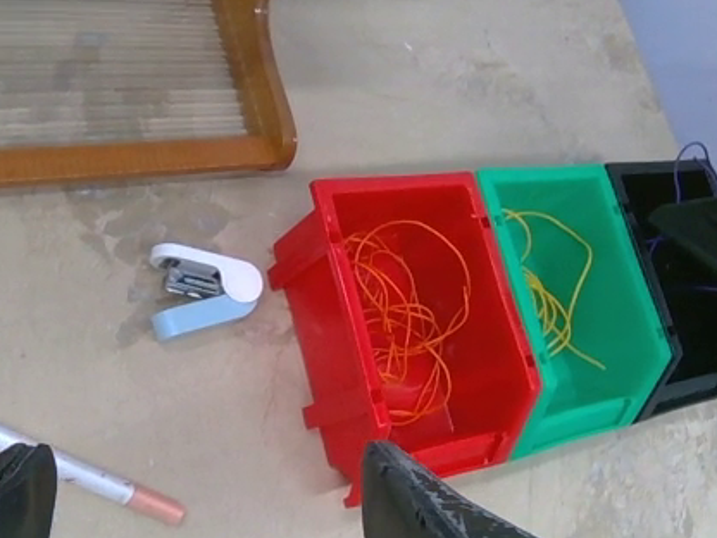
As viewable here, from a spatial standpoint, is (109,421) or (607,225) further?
(607,225)

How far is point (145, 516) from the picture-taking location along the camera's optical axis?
0.38 m

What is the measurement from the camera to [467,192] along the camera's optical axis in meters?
0.48

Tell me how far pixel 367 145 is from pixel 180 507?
0.969 ft

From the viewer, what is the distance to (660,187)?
0.60 metres

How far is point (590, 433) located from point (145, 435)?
314 mm

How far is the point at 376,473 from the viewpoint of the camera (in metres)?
0.13

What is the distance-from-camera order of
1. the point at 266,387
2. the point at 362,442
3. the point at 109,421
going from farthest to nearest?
the point at 266,387 > the point at 362,442 > the point at 109,421

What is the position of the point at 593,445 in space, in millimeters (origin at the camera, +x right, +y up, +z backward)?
(172, -133, -574)

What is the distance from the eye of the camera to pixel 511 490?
51.8 centimetres

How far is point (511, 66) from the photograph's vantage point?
0.67m

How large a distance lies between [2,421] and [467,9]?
20.03 inches

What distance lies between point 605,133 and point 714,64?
0.484ft

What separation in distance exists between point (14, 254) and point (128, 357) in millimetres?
85

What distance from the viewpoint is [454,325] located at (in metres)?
0.50

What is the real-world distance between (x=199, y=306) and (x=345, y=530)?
163 millimetres

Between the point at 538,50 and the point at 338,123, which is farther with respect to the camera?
the point at 538,50

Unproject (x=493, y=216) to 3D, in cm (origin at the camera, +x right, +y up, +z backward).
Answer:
(8.2, 3.2, -48.8)

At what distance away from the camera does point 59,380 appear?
38.0cm

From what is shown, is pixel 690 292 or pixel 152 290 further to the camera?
pixel 690 292

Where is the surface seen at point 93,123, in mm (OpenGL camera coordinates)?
(-162, 89, -442)

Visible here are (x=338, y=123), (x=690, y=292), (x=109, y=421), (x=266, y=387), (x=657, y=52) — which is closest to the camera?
(x=109, y=421)

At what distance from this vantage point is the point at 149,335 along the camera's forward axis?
416 mm
